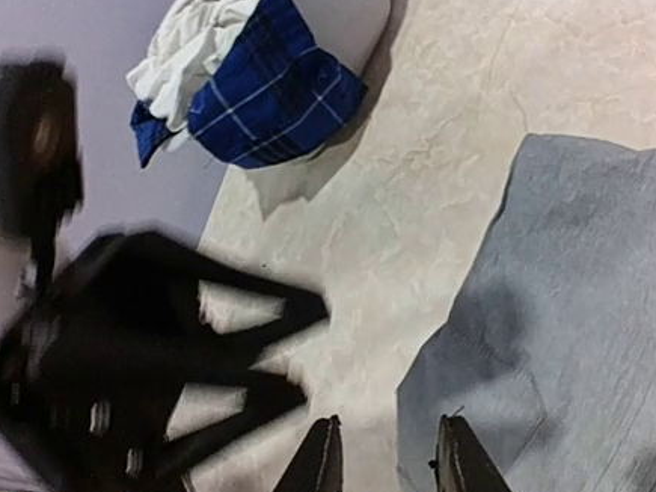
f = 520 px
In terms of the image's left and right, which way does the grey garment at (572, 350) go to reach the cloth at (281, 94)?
left
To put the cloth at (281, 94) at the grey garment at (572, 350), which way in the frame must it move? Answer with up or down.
down
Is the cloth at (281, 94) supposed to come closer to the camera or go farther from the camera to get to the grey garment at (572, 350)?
closer
